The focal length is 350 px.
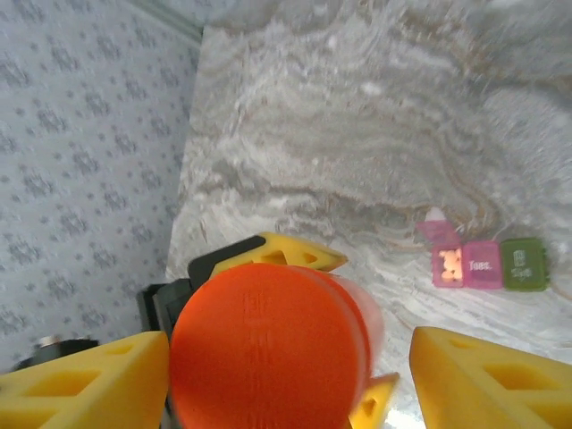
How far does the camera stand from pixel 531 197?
0.965ft

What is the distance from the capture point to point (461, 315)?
0.317 m

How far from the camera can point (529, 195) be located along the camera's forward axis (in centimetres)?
29.5

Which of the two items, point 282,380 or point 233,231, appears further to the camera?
point 233,231

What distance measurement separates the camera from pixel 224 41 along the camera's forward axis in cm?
68.7

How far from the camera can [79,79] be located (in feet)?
2.115

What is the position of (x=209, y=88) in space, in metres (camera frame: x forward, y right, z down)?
(0.699, -0.156, -0.255)

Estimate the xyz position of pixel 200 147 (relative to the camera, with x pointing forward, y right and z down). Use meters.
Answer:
(0.683, -0.170, -0.133)

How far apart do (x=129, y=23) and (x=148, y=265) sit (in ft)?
1.649

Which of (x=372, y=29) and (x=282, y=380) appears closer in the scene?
(x=282, y=380)

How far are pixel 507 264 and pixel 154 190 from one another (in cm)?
66.9

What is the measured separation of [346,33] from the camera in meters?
0.469

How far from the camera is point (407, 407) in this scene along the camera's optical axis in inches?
13.21

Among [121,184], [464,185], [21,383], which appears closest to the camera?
[21,383]

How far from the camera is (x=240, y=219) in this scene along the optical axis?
56.0cm

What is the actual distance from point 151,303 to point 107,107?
0.637 m

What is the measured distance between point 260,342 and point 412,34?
0.424 m
